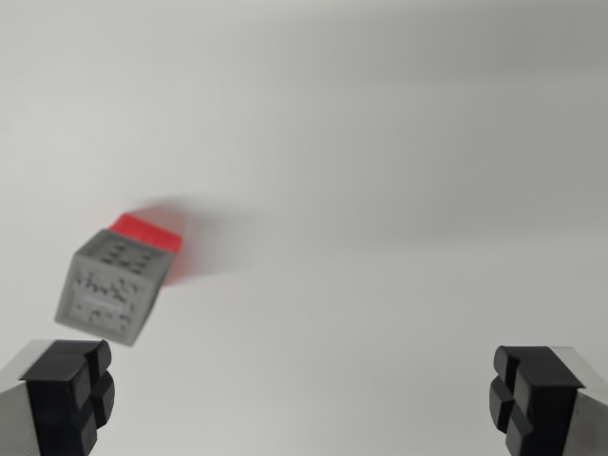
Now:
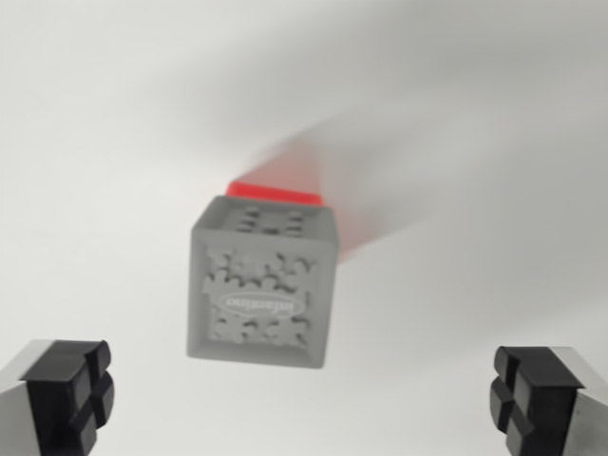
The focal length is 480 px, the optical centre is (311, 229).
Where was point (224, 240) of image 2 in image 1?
[91, 264]
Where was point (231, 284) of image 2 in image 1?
[89, 288]
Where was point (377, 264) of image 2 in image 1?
[209, 290]
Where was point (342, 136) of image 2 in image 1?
[204, 205]
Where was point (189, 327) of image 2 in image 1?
[59, 305]
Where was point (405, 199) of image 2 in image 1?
[236, 254]
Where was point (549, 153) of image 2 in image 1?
[329, 251]
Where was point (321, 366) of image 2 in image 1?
[131, 345]
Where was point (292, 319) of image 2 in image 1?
[120, 316]
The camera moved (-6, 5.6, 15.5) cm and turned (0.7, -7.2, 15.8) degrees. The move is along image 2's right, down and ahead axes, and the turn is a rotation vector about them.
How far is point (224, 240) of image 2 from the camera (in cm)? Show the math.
In image 1: (91, 264)
Lens distortion: small
Without the rotation = (91, 264) rotated by (-0.7, 7.2, -15.8) degrees = (177, 316)
Shift in y = 316 - 240 = 76 px
Pixels from centre = 316 - 229 = 87 px
Depth = (focal length × move down - pixels from centre × move ahead) / shift = (480 × 5.6 - 87 × 15.5) / 76 = (2688 - 1348.5) / 76 = 1339.5 / 76 = 17.6 cm
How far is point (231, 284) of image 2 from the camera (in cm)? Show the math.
In image 1: (89, 288)
Lens distortion: small
Without the rotation = (89, 288) rotated by (-0.7, 7.2, -15.8) degrees = (181, 339)
Shift in y = 339 - 284 = 55 px
Pixels from centre = 339 - 229 = 110 px
Depth = (focal length × move down - pixels from centre × move ahead) / shift = (480 × 5.6 - 110 × 15.5) / 55 = (2688 - 1705) / 55 = 983 / 55 = 17.9 cm
